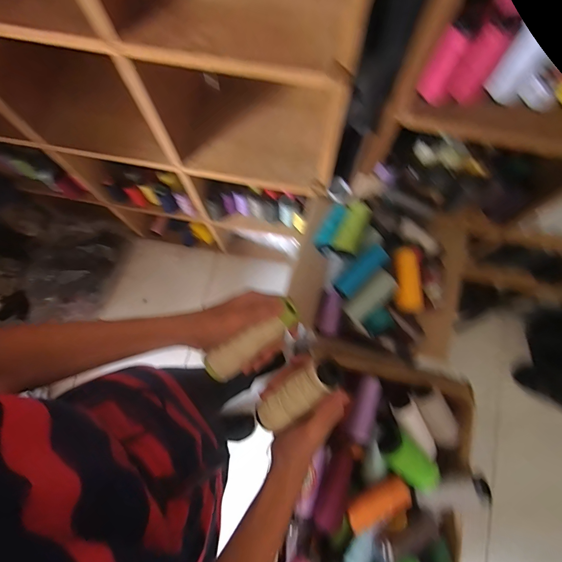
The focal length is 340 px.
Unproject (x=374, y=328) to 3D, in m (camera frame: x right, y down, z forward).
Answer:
(0.173, 0.088, 0.635)

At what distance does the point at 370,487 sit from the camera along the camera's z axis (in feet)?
1.80

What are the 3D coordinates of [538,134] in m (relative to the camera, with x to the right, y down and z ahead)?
(0.391, -0.222, 0.522)

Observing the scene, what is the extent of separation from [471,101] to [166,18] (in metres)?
0.45

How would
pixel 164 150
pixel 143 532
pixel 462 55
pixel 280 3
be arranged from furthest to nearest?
pixel 164 150 → pixel 280 3 → pixel 462 55 → pixel 143 532

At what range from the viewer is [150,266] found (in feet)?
4.60

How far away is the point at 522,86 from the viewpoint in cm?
47.9

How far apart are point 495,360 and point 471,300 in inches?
10.84

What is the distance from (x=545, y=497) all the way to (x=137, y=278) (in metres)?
1.76

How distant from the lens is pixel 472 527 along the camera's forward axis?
123.0cm

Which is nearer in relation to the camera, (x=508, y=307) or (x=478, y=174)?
(x=478, y=174)

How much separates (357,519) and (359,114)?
661mm

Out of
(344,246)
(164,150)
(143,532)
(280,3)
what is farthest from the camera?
(164,150)

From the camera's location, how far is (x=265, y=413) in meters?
0.37

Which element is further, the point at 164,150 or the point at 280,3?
the point at 164,150

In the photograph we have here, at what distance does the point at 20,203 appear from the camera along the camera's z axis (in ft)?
3.94

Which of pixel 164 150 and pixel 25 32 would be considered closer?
pixel 25 32

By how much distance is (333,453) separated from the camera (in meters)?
0.58

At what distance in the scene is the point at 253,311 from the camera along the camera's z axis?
34.5 cm

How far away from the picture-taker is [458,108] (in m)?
0.52

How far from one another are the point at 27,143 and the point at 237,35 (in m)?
0.63

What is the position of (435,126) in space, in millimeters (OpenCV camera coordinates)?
(243, -244, 541)

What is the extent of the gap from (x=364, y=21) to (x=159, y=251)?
3.776ft
